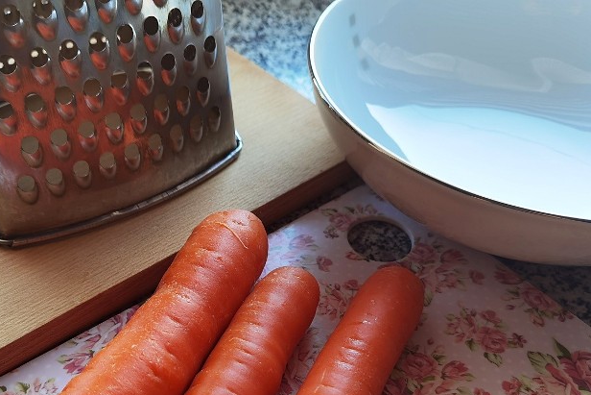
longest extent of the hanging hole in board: 3.1 centimetres.
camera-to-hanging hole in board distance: 48.4 centimetres.
